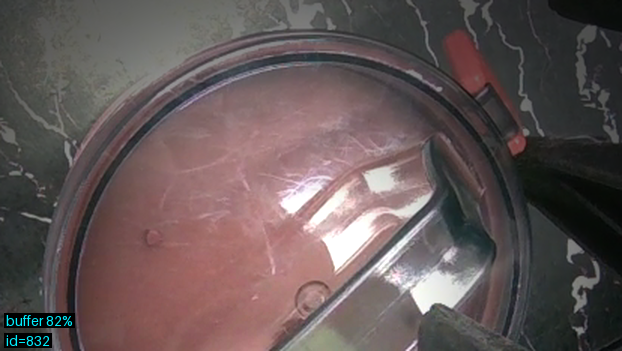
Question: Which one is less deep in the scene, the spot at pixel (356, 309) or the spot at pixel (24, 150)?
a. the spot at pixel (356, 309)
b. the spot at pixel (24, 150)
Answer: a

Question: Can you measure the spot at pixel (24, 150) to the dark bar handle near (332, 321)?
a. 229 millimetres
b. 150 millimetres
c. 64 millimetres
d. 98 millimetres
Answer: a

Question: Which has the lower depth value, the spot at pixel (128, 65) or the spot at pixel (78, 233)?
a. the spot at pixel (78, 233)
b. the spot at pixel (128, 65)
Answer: a

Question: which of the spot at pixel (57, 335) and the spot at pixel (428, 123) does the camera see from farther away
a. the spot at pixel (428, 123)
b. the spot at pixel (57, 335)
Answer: a

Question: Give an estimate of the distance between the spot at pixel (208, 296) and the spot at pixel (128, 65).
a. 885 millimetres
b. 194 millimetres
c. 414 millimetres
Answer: b

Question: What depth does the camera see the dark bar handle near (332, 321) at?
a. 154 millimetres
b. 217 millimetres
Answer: a

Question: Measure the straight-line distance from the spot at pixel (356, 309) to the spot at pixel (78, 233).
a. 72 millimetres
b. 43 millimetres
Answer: a

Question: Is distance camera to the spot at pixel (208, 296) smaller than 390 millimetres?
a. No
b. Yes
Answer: b

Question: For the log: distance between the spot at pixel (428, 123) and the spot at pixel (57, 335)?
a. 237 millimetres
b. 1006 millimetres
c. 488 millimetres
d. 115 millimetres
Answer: d

